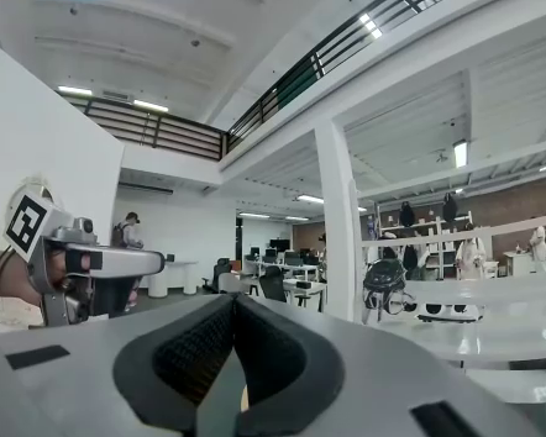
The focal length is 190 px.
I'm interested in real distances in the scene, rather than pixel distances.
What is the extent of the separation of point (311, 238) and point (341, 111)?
5.560 metres

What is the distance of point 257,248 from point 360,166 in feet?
13.037

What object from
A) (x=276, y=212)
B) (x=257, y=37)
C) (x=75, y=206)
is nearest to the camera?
(x=75, y=206)

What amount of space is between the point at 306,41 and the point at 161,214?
531.3 cm

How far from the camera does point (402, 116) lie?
197.3 cm

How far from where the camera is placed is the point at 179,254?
161.93 inches

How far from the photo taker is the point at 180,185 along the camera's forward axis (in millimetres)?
4267

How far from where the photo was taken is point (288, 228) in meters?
6.887

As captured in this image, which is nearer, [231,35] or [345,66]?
[345,66]

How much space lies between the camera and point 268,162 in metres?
2.808

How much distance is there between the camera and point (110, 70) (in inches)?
127.50

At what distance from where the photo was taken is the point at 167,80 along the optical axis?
4.222m

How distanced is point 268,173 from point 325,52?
7.776ft

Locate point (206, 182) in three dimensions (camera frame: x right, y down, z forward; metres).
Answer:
(-1.280, -0.716, 3.465)

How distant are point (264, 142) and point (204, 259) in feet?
11.008

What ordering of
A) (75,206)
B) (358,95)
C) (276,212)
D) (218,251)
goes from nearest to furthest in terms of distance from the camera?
(75,206), (358,95), (218,251), (276,212)

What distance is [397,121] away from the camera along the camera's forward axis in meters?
2.072

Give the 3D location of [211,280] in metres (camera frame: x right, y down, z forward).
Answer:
(-1.532, 1.638, 4.564)

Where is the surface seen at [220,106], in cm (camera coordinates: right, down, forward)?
(-136.2, -311.0, 454.5)

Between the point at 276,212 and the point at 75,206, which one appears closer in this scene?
the point at 75,206

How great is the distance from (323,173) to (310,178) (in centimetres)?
236.1

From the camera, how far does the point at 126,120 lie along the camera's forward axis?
8.456ft

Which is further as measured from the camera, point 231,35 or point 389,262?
point 231,35
